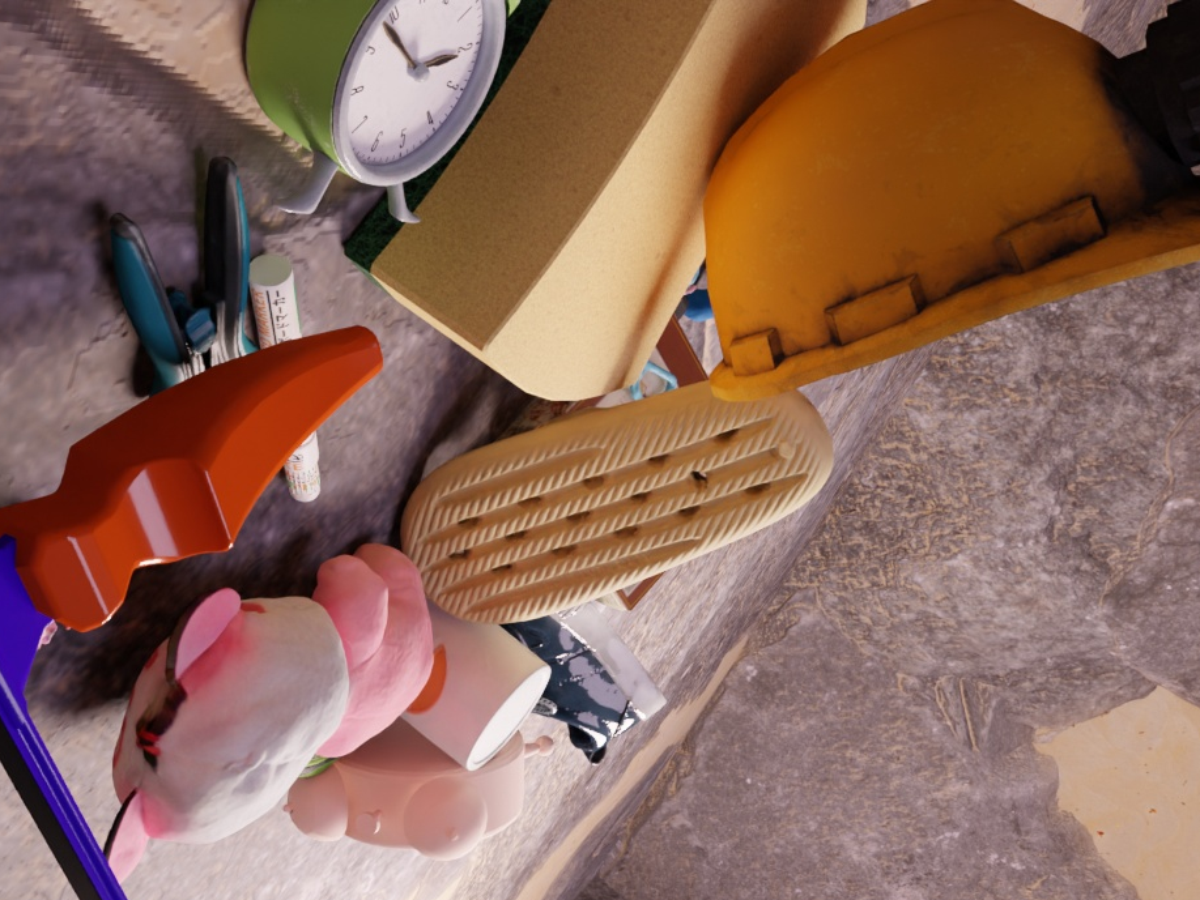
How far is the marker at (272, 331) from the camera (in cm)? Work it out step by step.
Edges: (267, 253), (303, 502)
True size across the line of sight ≈ 10.3 cm
Size in the image = sqrt((303 - 267)^2 + (502 - 253)^2) = 252 px
Focal length ≈ 1200 px
Depth = focal length * true size / size in the image = 1200 * 10.3 / 252 = 49.0 cm
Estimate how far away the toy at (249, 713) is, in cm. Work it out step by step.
Edges: (106, 845), (429, 614)
True size across the line of sight ≈ 19.2 cm
Size in the image = sqrt((429 - 106)^2 + (845 - 614)^2) = 397 px
Depth = focal length * true size / size in the image = 1200 * 19.2 / 397 = 58.0 cm
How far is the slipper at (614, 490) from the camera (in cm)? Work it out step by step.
Edges: (418, 569), (821, 416)
True size across the line of sight ≈ 24.1 cm
Size in the image = sqrt((821 - 418)^2 + (569 - 416)^2) = 431 px
Depth = focal length * true size / size in the image = 1200 * 24.1 / 431 = 67.1 cm
